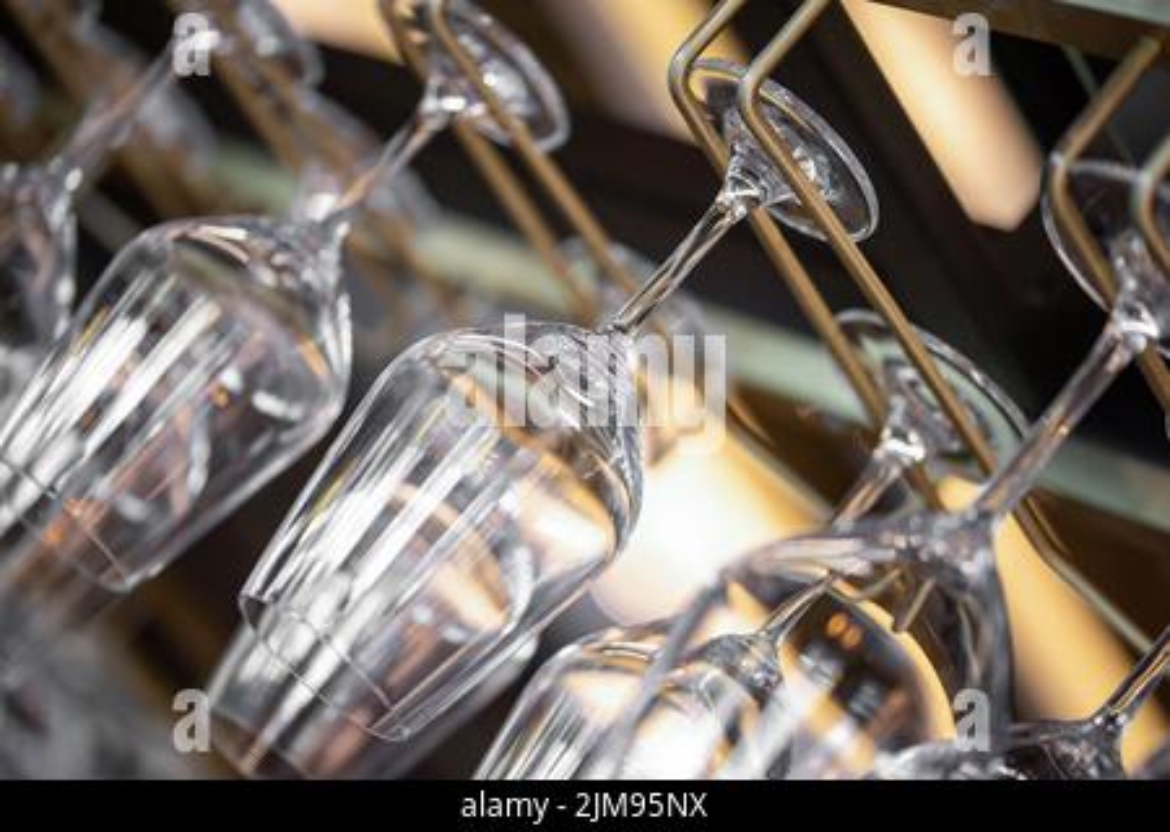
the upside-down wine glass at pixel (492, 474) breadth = 0.081 m
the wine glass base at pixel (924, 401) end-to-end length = 0.068 m
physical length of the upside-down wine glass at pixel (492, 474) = 0.212 m
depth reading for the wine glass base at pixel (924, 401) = 1.027 m
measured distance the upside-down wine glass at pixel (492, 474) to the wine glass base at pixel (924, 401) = 0.176 m
